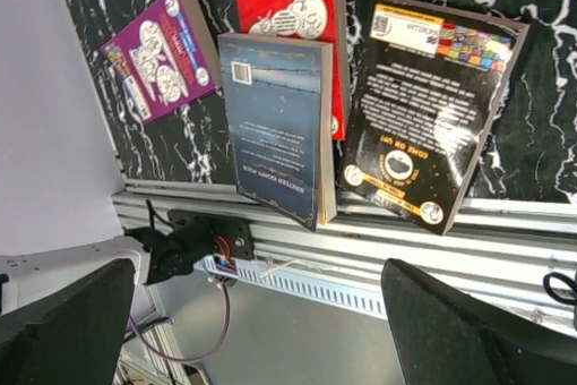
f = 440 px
Which direction, right or left, would a robot push the purple-backed book at (x=164, y=58) to get it to the blue book at (x=277, y=78)?
Answer:
right
Quick check: is the black book at (x=439, y=61) more than 9 centimeters wide? Answer yes or no.
Answer:
yes
To get the black book at (x=439, y=61) to the horizontal middle of the wrist-camera image, which way does it need to be moved sideways?
Answer:
left
The purple-backed book at (x=164, y=58) is fixed. To meet it, should the black book at (x=439, y=61) go farther from the camera or closer to the camera? Reply with one of those two words.
Answer:
farther
